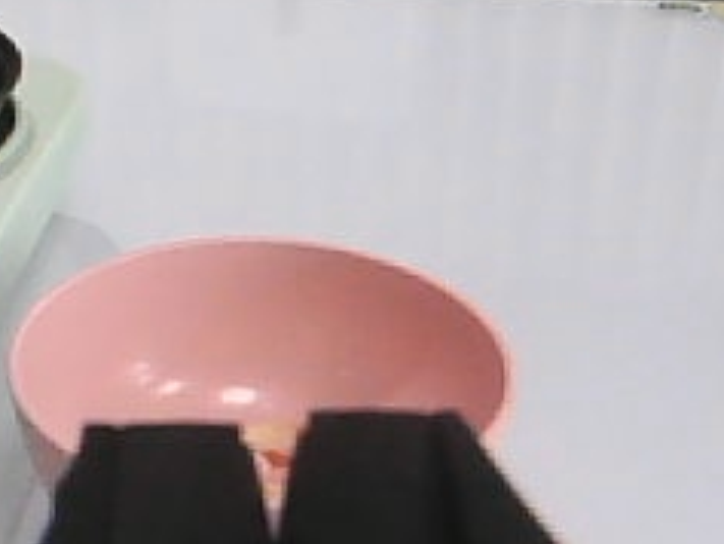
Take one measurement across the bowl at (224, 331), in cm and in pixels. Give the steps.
True size ≈ 12.9 cm
Edges: (10, 371), (508, 371)
Apparent size = 508 - 10 = 498 px
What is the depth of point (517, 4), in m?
0.888
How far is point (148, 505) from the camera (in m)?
0.098
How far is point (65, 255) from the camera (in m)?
0.565
